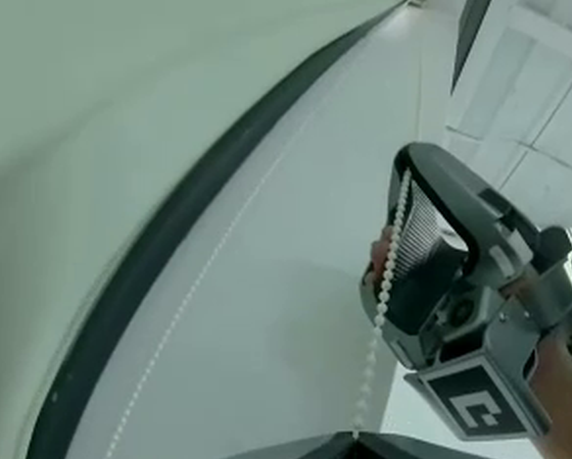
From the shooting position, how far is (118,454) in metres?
0.184

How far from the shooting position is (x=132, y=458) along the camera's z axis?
0.598 ft

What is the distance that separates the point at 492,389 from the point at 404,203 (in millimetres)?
124

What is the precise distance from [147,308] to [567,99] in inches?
75.00

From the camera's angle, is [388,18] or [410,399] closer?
[388,18]

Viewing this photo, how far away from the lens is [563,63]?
3.313ft

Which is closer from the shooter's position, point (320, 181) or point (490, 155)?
point (320, 181)

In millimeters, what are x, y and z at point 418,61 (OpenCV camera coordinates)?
(280, -394, 610)

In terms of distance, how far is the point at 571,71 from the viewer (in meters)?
1.006

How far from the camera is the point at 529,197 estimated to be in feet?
5.080

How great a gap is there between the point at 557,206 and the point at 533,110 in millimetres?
710

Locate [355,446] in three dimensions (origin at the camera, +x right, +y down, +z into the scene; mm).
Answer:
(21, 73, 81)

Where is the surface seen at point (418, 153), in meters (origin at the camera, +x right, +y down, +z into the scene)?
(0.081, -0.050, 0.175)

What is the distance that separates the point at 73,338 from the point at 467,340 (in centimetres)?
27.9

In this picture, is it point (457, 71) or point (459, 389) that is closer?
point (459, 389)

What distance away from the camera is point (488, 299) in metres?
0.127

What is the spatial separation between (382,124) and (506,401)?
41.8 cm

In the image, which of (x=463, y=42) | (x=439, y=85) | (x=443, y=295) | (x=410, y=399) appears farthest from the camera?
(x=410, y=399)

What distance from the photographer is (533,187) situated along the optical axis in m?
1.493

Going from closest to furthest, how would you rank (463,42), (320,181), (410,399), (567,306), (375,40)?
1. (567,306)
2. (320,181)
3. (375,40)
4. (463,42)
5. (410,399)

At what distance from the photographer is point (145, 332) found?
0.804 feet

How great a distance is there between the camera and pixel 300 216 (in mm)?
323
